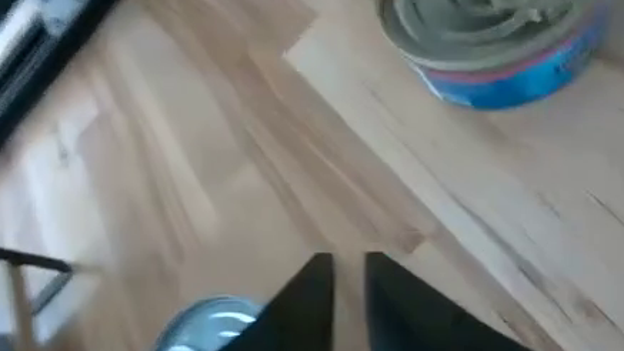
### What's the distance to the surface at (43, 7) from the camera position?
0.432 m.

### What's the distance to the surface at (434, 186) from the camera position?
0.199 m.

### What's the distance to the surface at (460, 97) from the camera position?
0.198 m.

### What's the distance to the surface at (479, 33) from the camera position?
0.174 m.

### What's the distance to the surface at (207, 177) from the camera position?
0.274 m.

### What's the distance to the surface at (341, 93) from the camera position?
0.244 m.

